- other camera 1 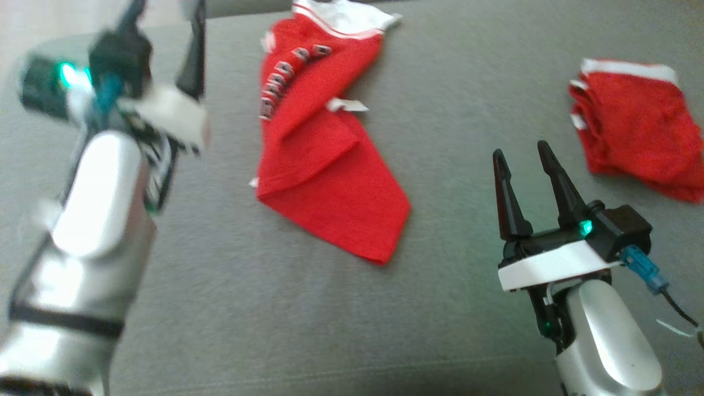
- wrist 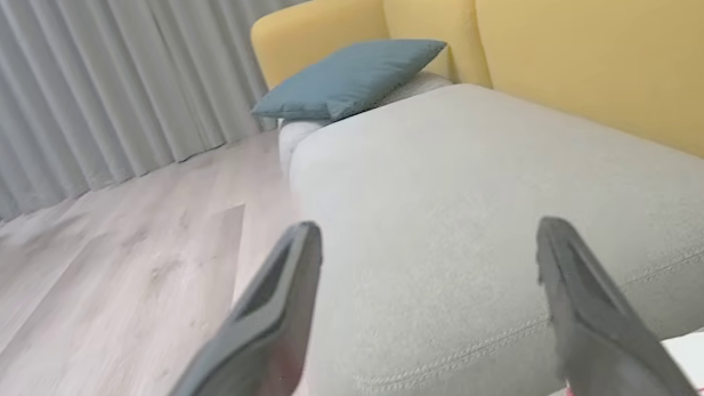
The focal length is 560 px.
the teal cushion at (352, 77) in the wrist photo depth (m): 1.6
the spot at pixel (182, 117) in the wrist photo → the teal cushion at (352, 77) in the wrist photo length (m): 2.2
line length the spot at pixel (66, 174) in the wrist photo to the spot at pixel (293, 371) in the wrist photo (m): 3.9
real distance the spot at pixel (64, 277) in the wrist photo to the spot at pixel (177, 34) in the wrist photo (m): 1.7
